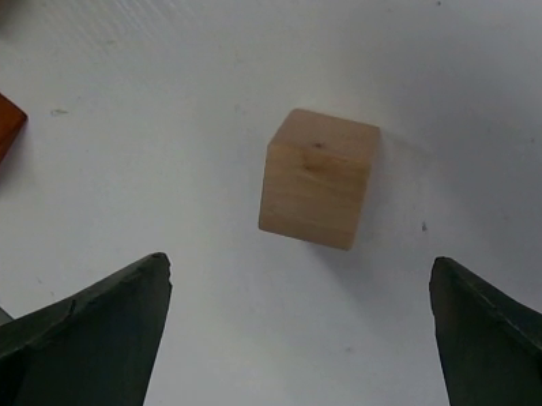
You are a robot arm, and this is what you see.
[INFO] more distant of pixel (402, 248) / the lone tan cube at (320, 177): Pixel (402, 248).
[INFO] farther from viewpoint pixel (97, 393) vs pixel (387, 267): Pixel (387, 267).
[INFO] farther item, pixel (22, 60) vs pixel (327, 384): Pixel (327, 384).
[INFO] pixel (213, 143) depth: 7.5 in.
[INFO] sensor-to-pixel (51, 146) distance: 8.2 in.
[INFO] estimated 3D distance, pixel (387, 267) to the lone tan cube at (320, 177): 2.5 in.
